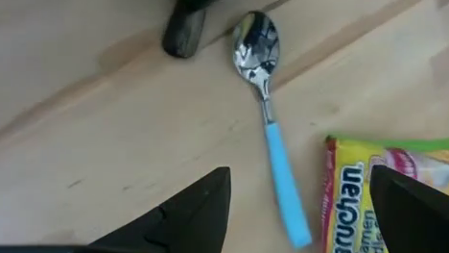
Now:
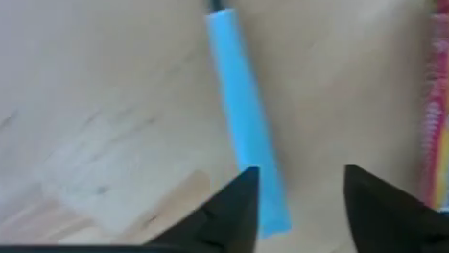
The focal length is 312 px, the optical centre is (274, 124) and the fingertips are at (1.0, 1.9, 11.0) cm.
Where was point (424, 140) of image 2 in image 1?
[321, 217]
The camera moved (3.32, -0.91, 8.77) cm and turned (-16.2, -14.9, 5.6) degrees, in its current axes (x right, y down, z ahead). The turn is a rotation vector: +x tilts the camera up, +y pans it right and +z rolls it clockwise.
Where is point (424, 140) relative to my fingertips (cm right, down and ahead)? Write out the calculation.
In image 1: (321, 217)
Lens distortion: small
With the camera's turn undone = (321, 217) rotated by (16.2, 14.9, -5.6) degrees = (411, 120)
Shift in y = 120 - 140 = -20 px
Pixels from centre = 120 - 124 = -4 px
Depth = (focal length × move down - pixels from centre × move ahead) / shift = (312 × (-0.91) - (-4) × 8.77) / (-20) = (-283.92 - (-35.08)) / (-20) = -248.84 / (-20) = 12.4 cm
Right of the camera = (x - centre x) × depth / focal length = (424 - 274) × 12.4 / 312 = 6.0 cm
Down from the camera = (y - centre y) × depth / focal length = (140 - 124) × 12.4 / 312 = 0.6 cm
From the fingertips = (right, down, depth) - fingertips = (6.0, 0.6, 12.4) - (1.0, 1.9, 11.0) = (5.0, -1.3, 1.4) cm
Between the fingers? no
